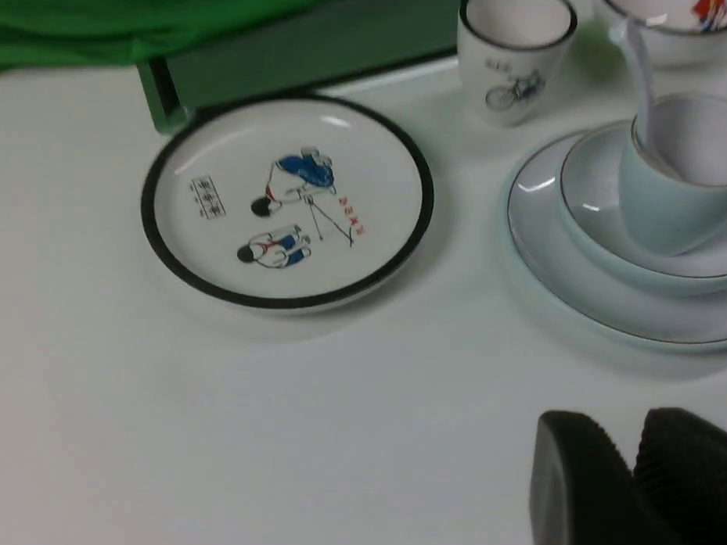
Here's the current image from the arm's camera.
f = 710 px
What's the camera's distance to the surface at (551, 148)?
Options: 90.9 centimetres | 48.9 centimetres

48.9 centimetres

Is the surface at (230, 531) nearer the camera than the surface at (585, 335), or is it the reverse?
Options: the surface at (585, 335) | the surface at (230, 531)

the surface at (230, 531)

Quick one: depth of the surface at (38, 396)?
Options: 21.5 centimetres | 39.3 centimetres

39.3 centimetres

